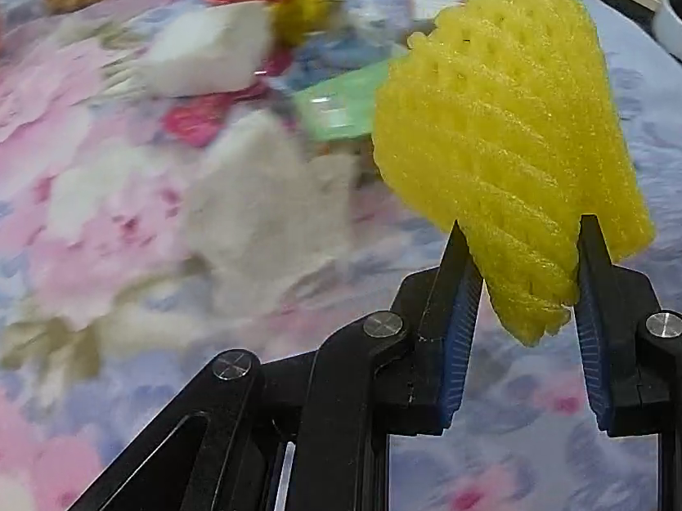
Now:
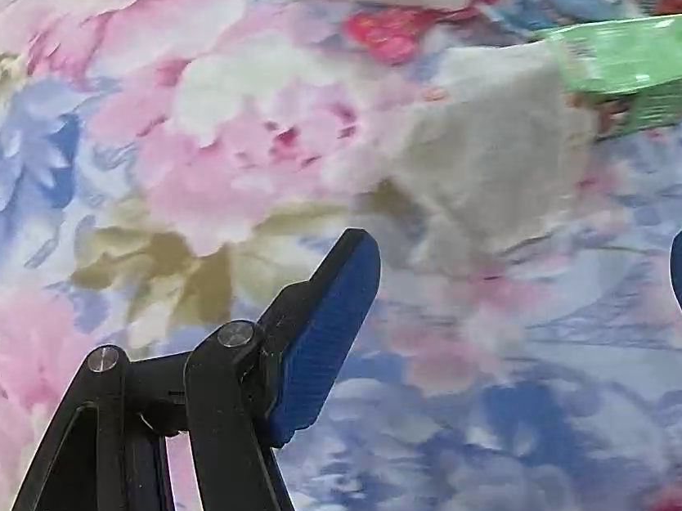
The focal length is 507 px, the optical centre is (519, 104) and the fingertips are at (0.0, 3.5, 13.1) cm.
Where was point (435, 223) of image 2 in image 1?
[222, 275]
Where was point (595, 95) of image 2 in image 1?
[345, 140]
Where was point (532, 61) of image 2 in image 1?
[249, 130]
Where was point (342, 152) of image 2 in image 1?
[169, 229]
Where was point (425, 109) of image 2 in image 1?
[192, 185]
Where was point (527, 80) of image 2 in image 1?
[250, 145]
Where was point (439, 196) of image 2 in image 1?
[218, 252]
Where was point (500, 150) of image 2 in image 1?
[249, 207]
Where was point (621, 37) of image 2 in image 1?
[368, 82]
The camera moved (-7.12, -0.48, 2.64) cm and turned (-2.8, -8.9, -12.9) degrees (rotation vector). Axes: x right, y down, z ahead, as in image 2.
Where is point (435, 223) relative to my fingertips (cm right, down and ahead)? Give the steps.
Match in image 1: (222, 275)
Lens distortion: too large to triangulate
Estimated depth ≈ 15.4 cm
Right of the camera = (x - centre x) · depth / focal length = (435 - 519) · 15.4 / 507 = -2.6 cm
Down from the camera = (y - centre y) · depth / focal length = (223 - 104) · 15.4 / 507 = 3.6 cm
From the fingertips = (right, down, depth) - fingertips = (-2.6, 3.6, 15.4) - (0.0, 3.5, 13.1) = (-2.6, 0.1, 2.3) cm
Between the fingers? no
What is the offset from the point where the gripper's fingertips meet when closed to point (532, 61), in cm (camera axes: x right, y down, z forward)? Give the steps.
Match in image 1: (249, 130)
Lens distortion: too large to triangulate
Estimated depth ≈ 14.4 cm
Right of the camera = (x - centre x) · depth / focal length = (532 - 519) · 14.4 / 507 = 0.4 cm
Down from the camera = (y - centre y) · depth / focal length = (61 - 104) · 14.4 / 507 = -1.2 cm
From the fingertips = (right, down, depth) - fingertips = (0.4, -1.2, 14.4) - (0.0, 3.5, 13.1) = (0.4, -4.7, 1.3) cm
Between the fingers? no
